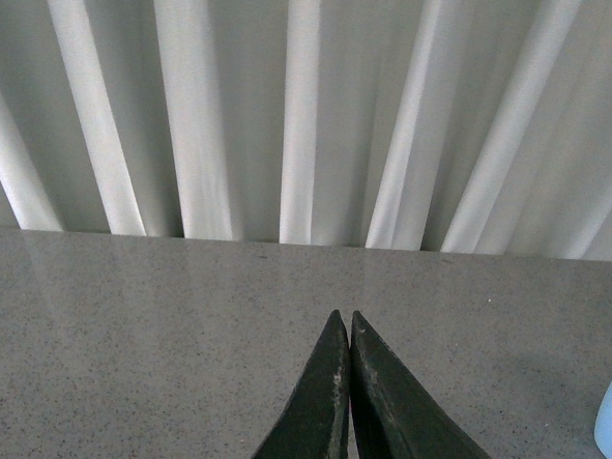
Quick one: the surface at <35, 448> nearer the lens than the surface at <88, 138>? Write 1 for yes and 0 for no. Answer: 1
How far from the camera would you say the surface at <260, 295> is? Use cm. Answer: 54.4 cm
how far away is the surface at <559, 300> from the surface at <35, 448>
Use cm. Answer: 62.0 cm
